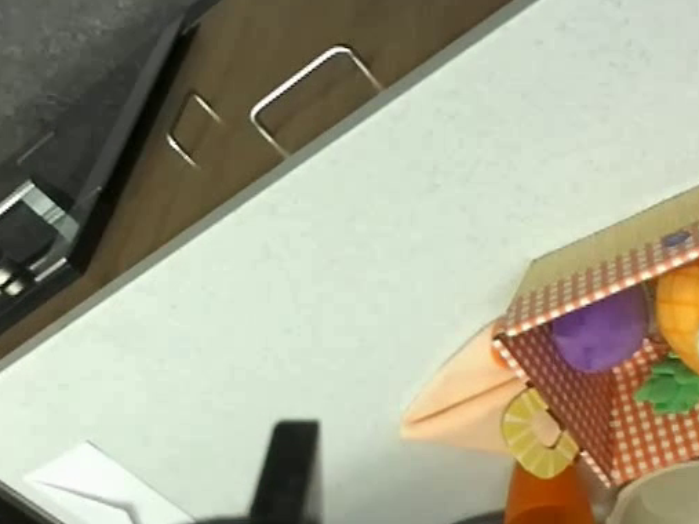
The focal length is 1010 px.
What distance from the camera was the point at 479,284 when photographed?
0.795 metres

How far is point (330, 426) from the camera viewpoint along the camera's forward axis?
90.0cm

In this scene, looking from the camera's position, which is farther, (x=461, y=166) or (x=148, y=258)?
(x=148, y=258)

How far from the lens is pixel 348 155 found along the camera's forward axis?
0.739 meters

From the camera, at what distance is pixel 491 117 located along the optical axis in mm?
711

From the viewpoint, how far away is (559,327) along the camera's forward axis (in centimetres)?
73.4

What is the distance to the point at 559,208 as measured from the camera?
0.748 meters

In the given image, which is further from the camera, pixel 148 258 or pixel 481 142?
pixel 148 258

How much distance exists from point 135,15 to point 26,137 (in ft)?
1.143

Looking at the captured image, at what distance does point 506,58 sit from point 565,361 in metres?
0.229

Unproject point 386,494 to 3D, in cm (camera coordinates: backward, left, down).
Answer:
(-94.5, -3.5, 22.0)

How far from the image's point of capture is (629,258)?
682 mm

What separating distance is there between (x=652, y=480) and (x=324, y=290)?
34.5 centimetres

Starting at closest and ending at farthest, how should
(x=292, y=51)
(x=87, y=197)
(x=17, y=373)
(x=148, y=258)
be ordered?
(x=148, y=258) → (x=17, y=373) → (x=292, y=51) → (x=87, y=197)

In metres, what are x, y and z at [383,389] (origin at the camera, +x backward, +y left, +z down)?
(-0.869, -0.030, 0.111)

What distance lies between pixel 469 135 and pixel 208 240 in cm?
22.0

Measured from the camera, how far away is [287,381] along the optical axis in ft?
2.866

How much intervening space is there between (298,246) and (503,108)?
19.4 centimetres

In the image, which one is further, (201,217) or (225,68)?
(225,68)

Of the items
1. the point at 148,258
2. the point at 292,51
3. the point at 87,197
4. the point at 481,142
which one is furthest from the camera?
the point at 87,197

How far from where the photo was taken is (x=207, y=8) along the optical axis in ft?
5.423

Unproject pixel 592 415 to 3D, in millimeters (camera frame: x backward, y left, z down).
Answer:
(-764, -187, 118)

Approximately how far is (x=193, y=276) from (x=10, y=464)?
0.306 meters
